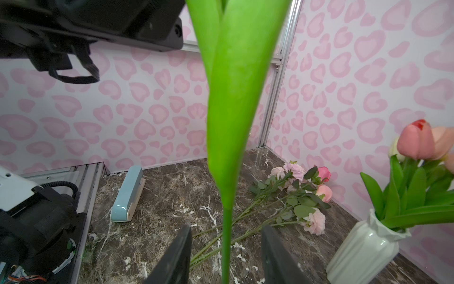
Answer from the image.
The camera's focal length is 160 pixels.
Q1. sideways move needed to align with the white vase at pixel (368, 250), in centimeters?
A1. 24.0 cm right

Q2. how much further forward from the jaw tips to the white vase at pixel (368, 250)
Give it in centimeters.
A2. 10.3 cm

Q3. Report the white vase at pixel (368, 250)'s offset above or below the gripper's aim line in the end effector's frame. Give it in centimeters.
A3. 18.3 cm down

